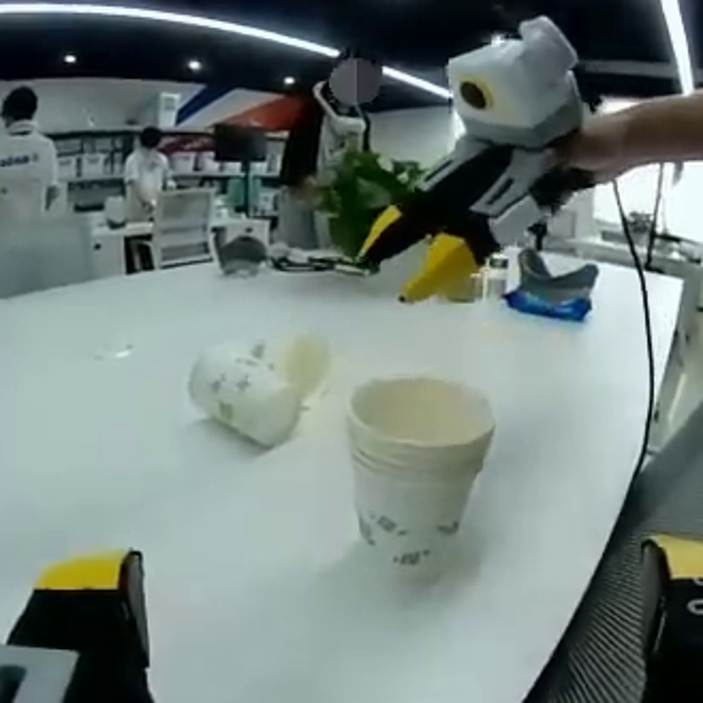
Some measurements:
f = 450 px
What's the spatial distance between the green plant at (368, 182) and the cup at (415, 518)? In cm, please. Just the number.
75.1
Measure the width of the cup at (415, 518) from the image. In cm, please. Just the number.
5.9
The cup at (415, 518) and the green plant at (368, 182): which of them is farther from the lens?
green plant
